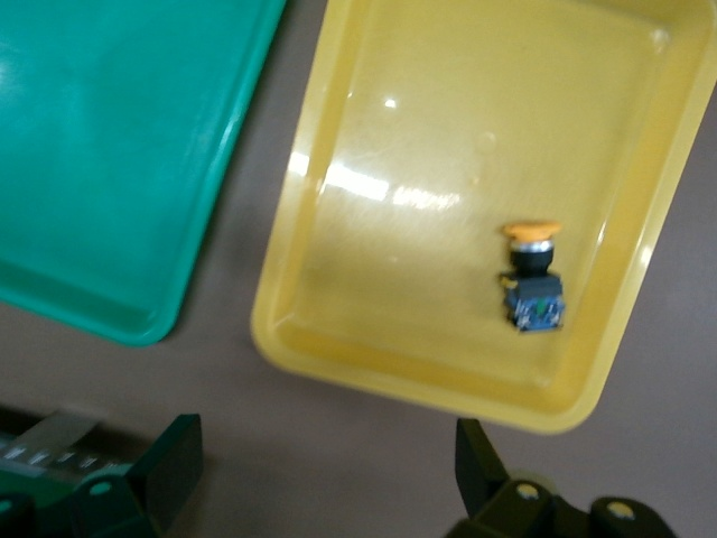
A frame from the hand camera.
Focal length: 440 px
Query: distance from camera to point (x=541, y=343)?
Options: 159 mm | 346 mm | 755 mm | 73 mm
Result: 346 mm
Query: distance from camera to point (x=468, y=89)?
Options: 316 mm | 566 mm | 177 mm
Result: 316 mm
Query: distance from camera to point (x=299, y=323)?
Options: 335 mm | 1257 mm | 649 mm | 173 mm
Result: 335 mm
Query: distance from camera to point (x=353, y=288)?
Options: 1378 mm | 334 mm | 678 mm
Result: 334 mm
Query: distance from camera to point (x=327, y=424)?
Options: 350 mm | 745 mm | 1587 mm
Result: 350 mm
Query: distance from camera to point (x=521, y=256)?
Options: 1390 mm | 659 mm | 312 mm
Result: 312 mm
